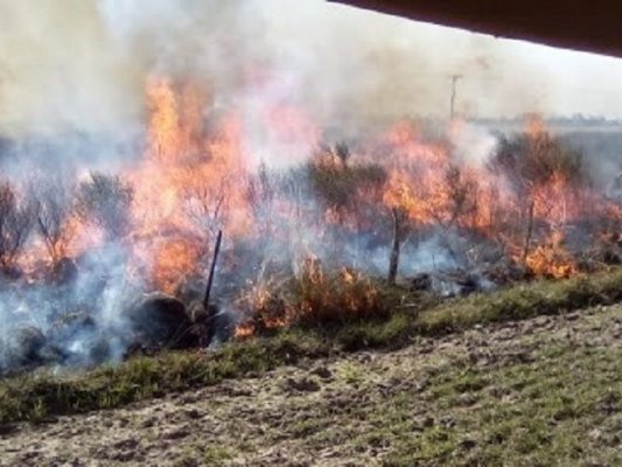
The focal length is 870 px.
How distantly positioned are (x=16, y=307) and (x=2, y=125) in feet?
34.3

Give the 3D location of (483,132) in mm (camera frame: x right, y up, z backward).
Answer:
(4958, 2898, -24980)

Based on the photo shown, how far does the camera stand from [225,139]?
60.9ft

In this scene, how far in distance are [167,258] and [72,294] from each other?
1.79 meters

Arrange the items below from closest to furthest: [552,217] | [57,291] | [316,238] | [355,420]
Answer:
[355,420], [57,291], [316,238], [552,217]

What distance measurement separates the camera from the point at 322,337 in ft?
32.9

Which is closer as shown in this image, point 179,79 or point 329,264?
point 329,264

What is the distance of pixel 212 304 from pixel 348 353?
2.39 meters

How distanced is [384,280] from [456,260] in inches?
126

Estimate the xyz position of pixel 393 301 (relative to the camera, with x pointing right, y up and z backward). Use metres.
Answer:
(1.07, -0.88, -11.22)

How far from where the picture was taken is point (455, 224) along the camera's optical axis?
55.7ft

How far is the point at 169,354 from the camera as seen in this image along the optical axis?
936cm

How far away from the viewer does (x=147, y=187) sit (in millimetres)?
16028

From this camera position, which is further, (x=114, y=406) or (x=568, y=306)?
(x=568, y=306)

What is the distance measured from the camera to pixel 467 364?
880cm

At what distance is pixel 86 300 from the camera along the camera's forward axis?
1176cm

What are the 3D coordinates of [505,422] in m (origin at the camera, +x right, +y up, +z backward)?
(1.54, -1.49, -6.87)

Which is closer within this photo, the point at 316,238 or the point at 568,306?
the point at 568,306

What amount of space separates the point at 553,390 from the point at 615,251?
26.8ft

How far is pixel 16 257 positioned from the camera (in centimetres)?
1318

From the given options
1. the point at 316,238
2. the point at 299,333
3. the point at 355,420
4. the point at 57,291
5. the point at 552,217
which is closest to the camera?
the point at 355,420

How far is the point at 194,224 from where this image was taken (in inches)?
584

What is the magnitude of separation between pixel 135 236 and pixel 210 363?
5609 mm
